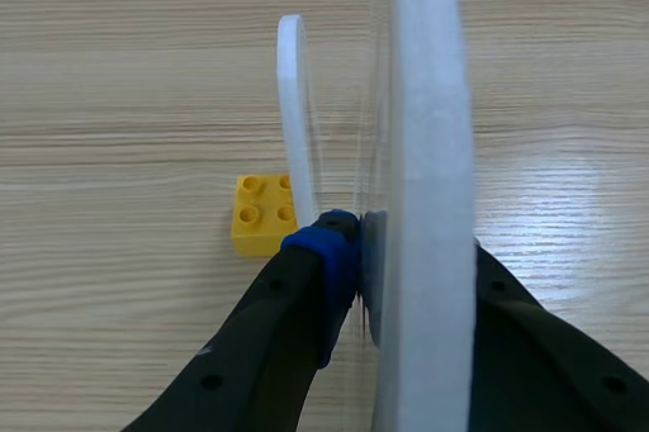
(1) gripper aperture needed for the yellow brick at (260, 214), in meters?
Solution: 0.027 m.
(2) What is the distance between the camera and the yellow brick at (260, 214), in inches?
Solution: 8.5 in.
